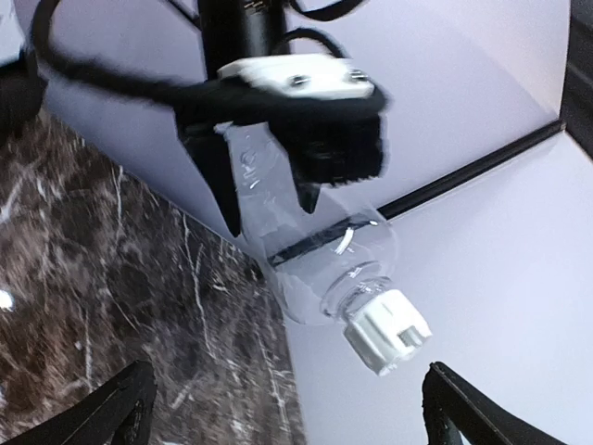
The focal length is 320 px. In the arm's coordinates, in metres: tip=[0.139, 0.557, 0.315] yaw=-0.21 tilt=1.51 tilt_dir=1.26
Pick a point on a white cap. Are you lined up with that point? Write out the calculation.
White cap: at (387, 331)
Spot straight below the gripper: (16, 420)
Offset right in the image ~ 0.028 m
Offset up in the image ~ 0.026 m
Image right, in the arm's axes = (cos(yaw), sin(yaw)) = (cos(-0.21), sin(-0.21)) = (0.978, -0.208)
Image up, in the arm's axes = (-sin(yaw), cos(yaw)) = (0.208, 0.978)
Move = offset right * image right + offset up * image up = 0.028 * (0.978, -0.208) + 0.026 * (0.208, 0.978) = (0.033, 0.020) m
Goal = tip + move = (0.139, 0.557) + (0.033, 0.020) = (0.172, 0.577) m
Length of the move = sqrt(0.033**2 + 0.020**2) = 0.039 m
Lined up (within 0.02 m)? 0.039 >= 0.02, so no
